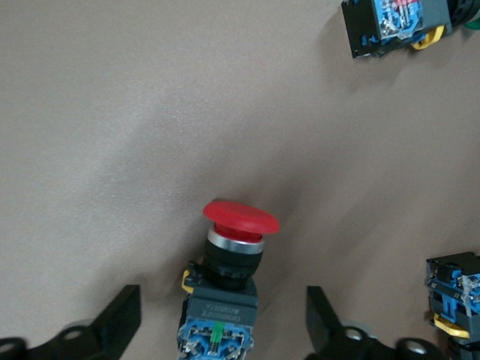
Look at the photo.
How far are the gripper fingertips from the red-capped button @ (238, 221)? 5.6 cm
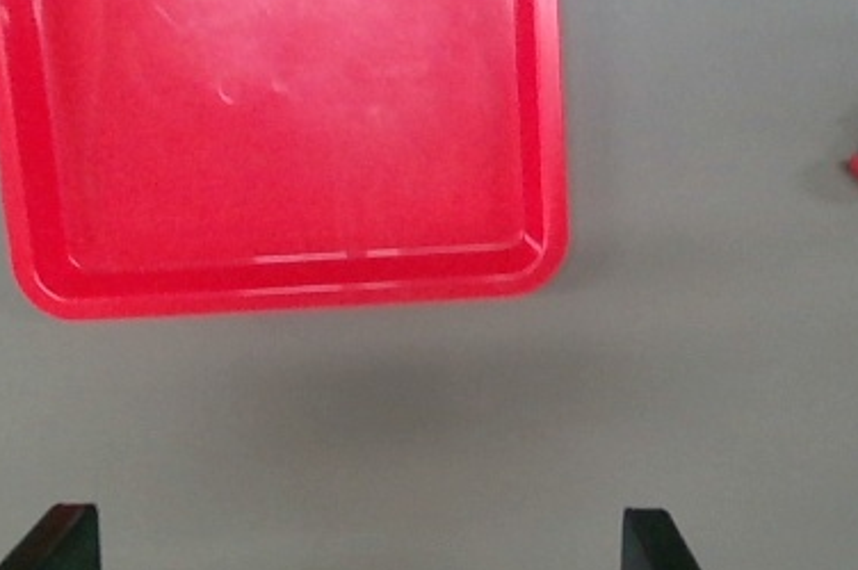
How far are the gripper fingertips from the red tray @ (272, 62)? 39.9 cm
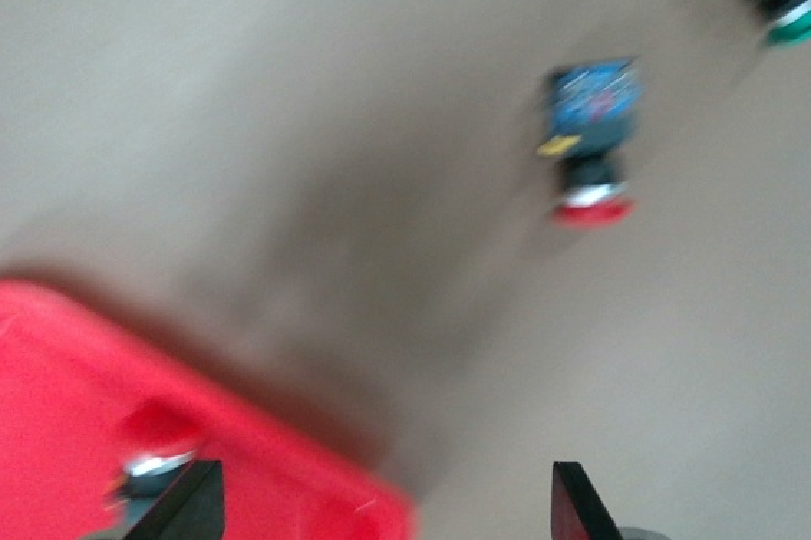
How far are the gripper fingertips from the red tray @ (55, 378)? 19.3 cm
